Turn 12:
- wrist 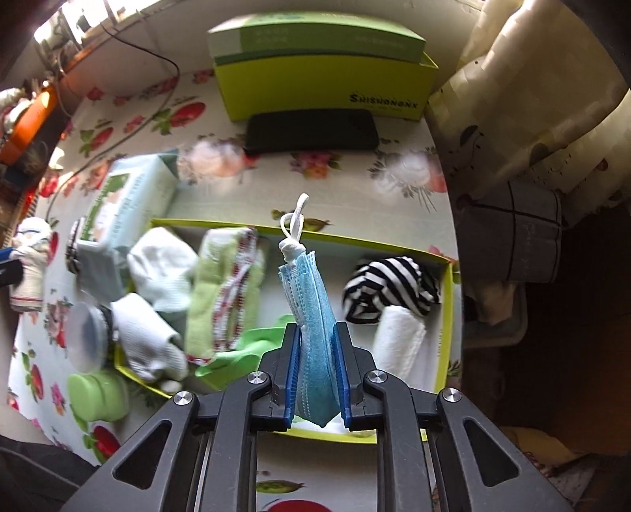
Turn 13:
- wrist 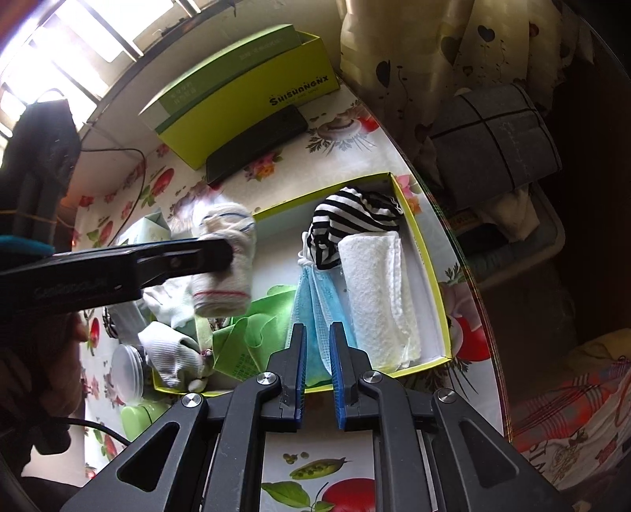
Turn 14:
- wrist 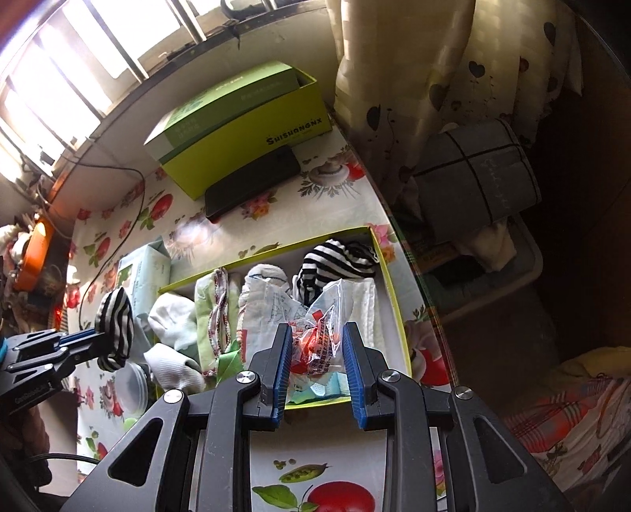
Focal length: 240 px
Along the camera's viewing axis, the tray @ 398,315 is 19.2 centimetres out.
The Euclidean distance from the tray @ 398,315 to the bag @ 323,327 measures 8.5 centimetres.
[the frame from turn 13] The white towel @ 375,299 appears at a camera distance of 16.1 centimetres.
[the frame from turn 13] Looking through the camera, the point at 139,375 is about 18.6 centimetres away.
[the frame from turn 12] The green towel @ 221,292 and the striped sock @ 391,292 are 12.5 centimetres apart.
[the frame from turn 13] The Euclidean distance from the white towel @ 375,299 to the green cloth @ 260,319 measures 8.9 centimetres.
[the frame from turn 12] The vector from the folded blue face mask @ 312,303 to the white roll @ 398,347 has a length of 9.4 centimetres.
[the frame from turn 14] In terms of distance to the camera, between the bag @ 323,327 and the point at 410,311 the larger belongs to the point at 410,311.
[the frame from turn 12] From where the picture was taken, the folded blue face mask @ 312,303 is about 11.4 centimetres away.
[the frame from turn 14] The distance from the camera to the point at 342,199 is 29.4 centimetres.
